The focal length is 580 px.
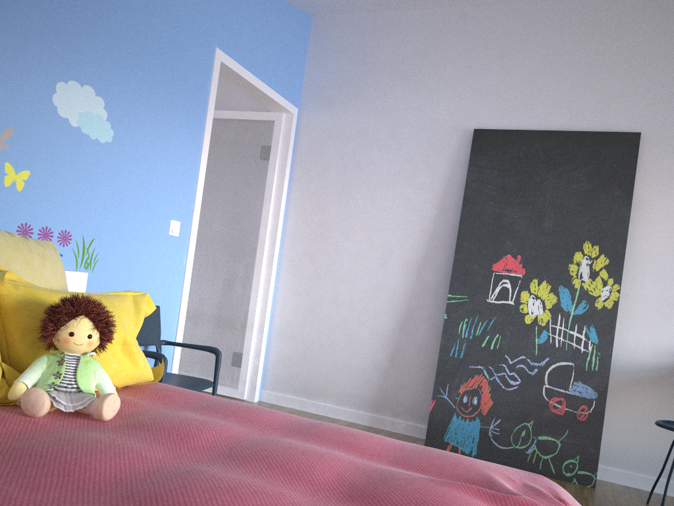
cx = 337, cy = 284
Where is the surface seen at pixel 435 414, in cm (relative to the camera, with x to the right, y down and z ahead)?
(60, 78, 354)

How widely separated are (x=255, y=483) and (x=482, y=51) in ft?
11.1

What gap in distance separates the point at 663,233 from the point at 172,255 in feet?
9.01

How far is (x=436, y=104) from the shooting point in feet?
12.7

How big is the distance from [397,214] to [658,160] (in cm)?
156

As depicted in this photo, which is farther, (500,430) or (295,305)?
(295,305)

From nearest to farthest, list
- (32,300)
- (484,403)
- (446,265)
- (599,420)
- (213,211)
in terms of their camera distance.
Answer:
(32,300) < (599,420) < (484,403) < (446,265) < (213,211)

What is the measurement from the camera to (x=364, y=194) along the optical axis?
402 cm

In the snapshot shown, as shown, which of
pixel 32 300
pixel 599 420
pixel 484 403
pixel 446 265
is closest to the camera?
pixel 32 300

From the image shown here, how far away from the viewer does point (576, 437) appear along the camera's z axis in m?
3.24

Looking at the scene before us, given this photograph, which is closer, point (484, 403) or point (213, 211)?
point (484, 403)

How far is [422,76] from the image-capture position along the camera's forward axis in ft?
12.8

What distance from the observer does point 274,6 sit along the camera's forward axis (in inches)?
148

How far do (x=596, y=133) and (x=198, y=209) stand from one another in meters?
2.36

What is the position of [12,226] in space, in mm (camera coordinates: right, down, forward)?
(-1253, -225, 2253)

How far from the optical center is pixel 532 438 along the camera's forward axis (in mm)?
3316

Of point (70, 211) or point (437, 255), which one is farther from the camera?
point (437, 255)

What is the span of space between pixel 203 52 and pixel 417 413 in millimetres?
2520

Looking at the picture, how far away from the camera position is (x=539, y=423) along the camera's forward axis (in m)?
3.32

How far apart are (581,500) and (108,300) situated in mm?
2443

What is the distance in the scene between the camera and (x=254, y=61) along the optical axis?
3634 mm

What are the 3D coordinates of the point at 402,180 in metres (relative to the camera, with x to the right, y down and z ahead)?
(0.44, -0.70, 3.92)

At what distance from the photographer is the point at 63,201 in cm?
245
